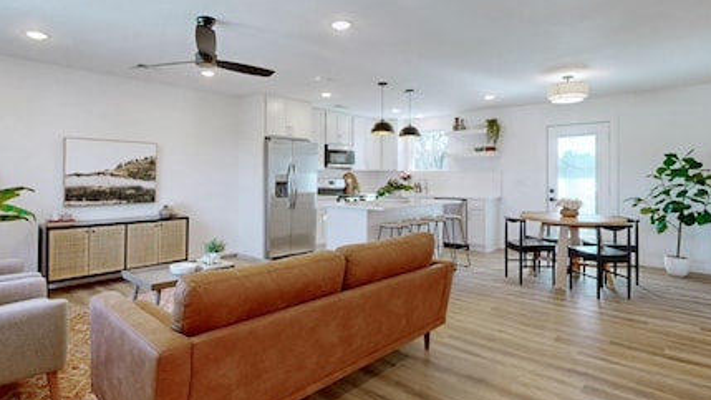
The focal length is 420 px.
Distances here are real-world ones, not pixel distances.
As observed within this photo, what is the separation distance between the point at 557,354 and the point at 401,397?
4.60 feet

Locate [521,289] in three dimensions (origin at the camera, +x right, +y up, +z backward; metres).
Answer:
(1.86, -1.01, -5.06)

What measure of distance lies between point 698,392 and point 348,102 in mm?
5298

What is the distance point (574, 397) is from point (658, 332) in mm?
1665

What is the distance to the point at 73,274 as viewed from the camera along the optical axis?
4.42 metres

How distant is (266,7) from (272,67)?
5.37 ft

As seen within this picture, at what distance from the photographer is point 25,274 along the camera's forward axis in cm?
296

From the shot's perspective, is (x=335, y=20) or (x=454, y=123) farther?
(x=454, y=123)

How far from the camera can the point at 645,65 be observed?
4778 mm

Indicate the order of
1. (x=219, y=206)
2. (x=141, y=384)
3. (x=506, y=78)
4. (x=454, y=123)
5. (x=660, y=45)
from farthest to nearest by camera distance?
(x=454, y=123), (x=219, y=206), (x=506, y=78), (x=660, y=45), (x=141, y=384)

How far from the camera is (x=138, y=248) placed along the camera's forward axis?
4.94 metres

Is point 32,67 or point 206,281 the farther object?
point 32,67

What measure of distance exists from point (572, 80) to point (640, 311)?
8.68 ft

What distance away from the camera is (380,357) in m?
2.84

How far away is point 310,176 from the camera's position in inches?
269

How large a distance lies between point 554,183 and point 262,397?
6.36 m

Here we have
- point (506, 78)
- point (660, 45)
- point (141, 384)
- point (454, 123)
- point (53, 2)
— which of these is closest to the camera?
point (141, 384)

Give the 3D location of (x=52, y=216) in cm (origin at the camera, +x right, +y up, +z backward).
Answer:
(-350, -19, -452)

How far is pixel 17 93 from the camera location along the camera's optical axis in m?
4.16

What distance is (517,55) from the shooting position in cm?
429

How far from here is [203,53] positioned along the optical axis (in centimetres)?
295

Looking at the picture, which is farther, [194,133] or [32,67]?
[194,133]

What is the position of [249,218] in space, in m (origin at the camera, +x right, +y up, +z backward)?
(-1.67, -0.27, -6.35)
